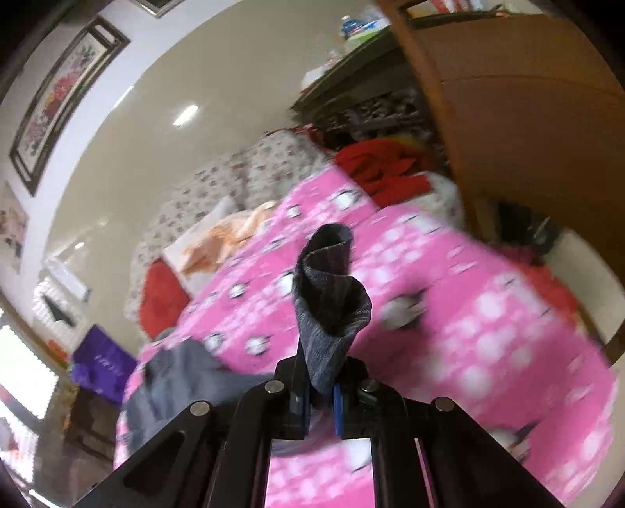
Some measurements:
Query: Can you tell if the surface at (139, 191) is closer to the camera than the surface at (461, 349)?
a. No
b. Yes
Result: a
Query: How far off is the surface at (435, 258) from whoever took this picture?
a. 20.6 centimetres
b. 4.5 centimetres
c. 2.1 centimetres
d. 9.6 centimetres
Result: a
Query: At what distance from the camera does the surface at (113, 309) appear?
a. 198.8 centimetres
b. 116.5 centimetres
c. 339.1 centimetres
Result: b
